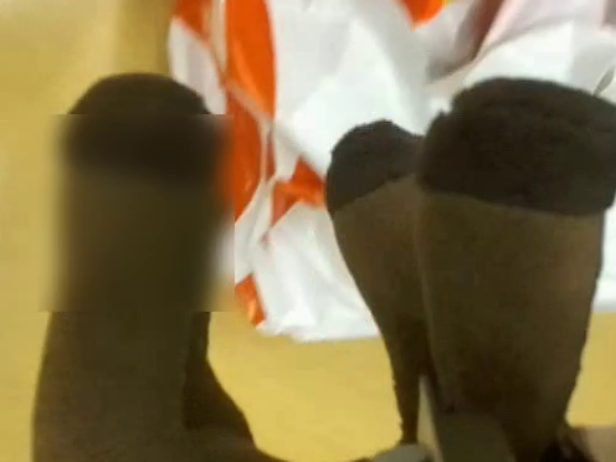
does the camera sit more than 20 cm from the surface at (352, 82)
Format: JSON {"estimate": true}
Tell me how far into the scene the surface at (258, 102) sits, measured from the camera. Use cm. Format: JSON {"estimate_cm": 35}
Which is nearer to the camera, would you say: the surface at (468, 342) or the surface at (343, 26)? Format: JSON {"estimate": "surface at (468, 342)"}
How far back from the lens is the surface at (71, 82)? Use cm. Format: JSON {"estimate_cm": 42}
Estimate the camera's range to the surface at (311, 385). Use cm. Format: JSON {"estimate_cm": 52}
What depth would a depth sensor at the camera report for the surface at (537, 366)? Use cm. Format: JSON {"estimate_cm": 14}
Between the surface at (343, 26) and the surface at (352, 82), what's the distance? Use cm. Format: JSON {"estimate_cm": 2}
If I drew a straight line from the surface at (537, 366) to the surface at (468, 342), how long would it be? Use cm. Format: JSON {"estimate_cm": 1}
